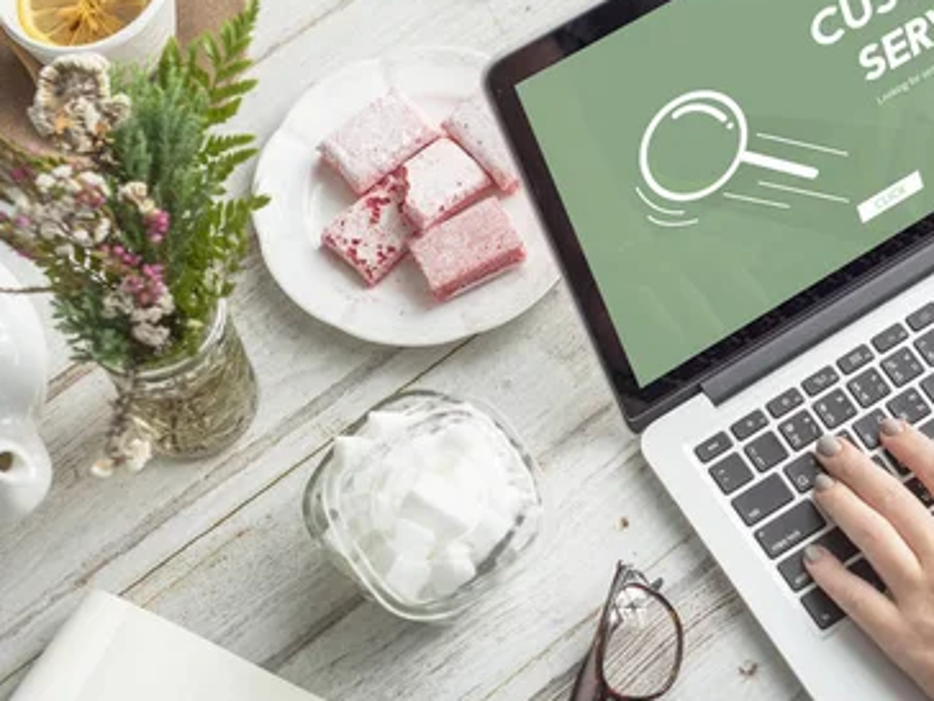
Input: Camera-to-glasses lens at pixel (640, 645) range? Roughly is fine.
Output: 112 cm
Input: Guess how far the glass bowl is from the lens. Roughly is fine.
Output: 108 cm
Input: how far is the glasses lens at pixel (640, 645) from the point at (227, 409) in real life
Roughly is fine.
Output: 22 cm
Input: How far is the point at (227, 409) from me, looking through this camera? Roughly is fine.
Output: 114 cm
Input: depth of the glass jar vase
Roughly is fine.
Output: 111 cm
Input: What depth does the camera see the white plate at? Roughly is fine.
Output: 120 cm
